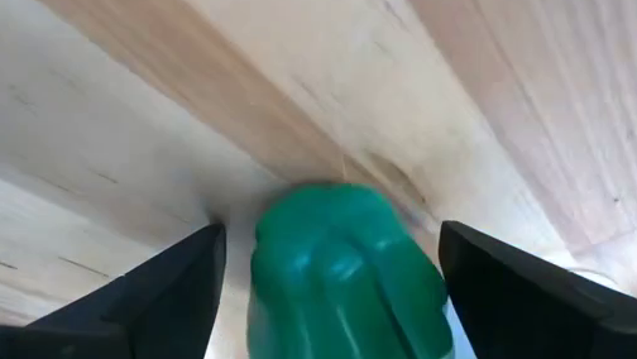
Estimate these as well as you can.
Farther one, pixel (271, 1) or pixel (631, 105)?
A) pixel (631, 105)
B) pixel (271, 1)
A

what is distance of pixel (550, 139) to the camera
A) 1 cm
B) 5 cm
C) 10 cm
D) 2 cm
C

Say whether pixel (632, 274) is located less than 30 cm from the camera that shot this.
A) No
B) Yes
B

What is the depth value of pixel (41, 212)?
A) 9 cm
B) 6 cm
A

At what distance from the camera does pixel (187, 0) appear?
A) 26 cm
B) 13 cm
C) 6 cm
C

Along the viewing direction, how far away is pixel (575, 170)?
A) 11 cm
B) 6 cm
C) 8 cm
A

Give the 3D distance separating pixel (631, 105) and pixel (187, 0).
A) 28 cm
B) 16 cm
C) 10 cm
C

